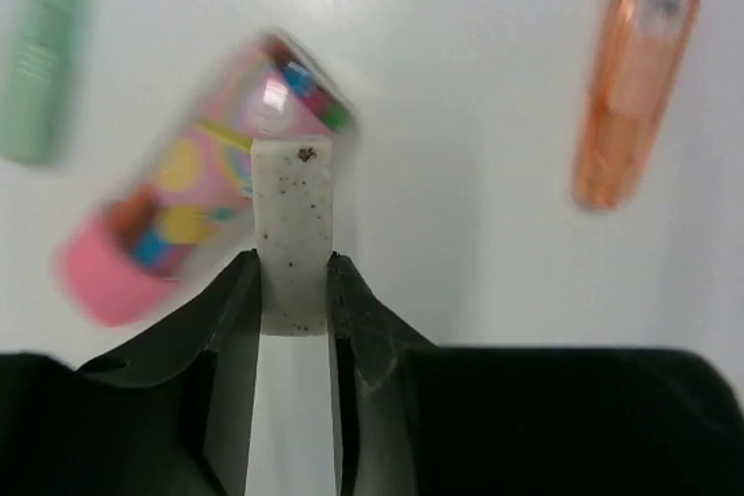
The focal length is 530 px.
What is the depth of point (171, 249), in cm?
20.2
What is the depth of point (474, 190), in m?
0.217
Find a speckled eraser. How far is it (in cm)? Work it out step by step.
Pixel: (291, 169)
Opposite edges: (255, 235), (331, 235)
Size in pixels = 331 − 255 = 76 px
Physical size ≈ 2.0 cm
Depth = focal length × physical size ÷ size in pixels = 530 × 2.0 ÷ 76 = 13.9 cm
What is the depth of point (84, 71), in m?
0.217
